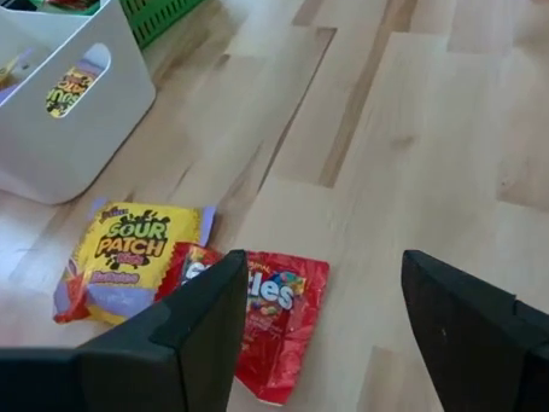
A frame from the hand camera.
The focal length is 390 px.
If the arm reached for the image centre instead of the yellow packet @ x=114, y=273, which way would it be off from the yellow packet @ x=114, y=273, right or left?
right

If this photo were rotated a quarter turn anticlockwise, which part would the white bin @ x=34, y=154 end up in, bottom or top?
bottom

